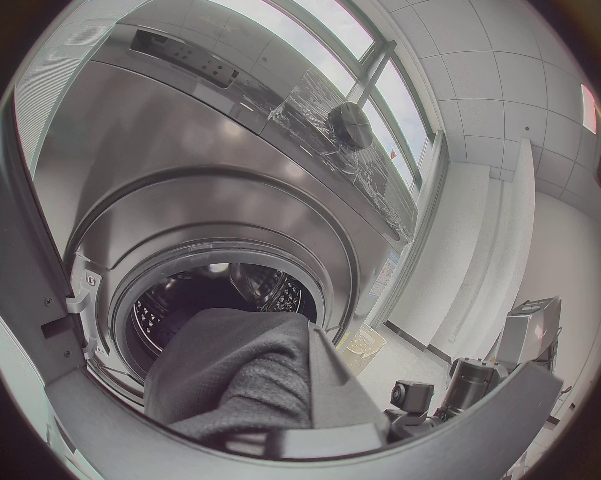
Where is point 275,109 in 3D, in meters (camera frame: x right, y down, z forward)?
(-0.022, -0.118, 0.124)

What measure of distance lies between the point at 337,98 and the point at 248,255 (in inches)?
8.39

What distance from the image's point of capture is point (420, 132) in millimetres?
1435

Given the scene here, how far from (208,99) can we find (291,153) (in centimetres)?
9.1

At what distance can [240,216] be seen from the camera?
15.5 cm

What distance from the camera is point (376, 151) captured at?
21.6 centimetres

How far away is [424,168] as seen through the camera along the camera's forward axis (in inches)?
61.00

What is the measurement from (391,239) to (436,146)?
2.158 m

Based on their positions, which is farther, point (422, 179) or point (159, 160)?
point (422, 179)

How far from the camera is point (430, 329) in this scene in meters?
1.411

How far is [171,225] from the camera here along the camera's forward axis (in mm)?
124

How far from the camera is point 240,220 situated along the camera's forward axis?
157 mm

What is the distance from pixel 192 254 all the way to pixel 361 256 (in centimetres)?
24.1

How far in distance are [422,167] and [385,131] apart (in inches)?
32.16

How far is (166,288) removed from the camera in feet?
1.223

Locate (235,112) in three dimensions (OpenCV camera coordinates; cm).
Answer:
(-5.6, -10.9, 11.3)

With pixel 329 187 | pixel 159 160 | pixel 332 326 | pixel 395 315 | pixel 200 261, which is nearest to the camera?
pixel 159 160

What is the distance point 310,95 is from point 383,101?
1484 mm

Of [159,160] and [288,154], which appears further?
[288,154]

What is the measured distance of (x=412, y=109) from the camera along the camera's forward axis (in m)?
1.232

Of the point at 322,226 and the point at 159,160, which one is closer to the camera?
the point at 159,160

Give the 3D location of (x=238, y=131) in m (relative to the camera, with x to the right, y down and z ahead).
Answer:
(-0.053, -0.093, 0.121)

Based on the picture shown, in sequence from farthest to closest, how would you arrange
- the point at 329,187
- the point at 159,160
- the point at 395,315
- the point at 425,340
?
the point at 395,315 → the point at 425,340 → the point at 329,187 → the point at 159,160
